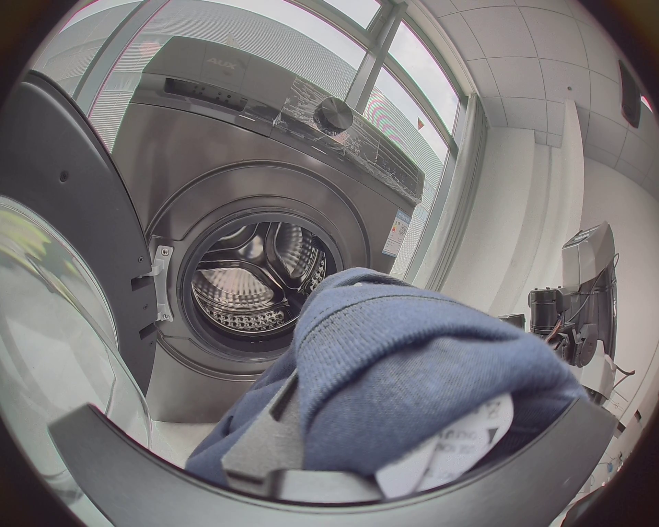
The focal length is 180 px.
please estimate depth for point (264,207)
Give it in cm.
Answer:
About 25.3 cm.
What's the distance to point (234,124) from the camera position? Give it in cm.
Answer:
The depth is 18.0 cm.
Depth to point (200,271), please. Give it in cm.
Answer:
Around 48.5 cm.
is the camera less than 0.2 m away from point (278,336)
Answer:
no
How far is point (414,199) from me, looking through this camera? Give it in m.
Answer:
About 0.392 m from the camera.
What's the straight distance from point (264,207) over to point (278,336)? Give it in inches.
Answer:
roughly 12.4 in
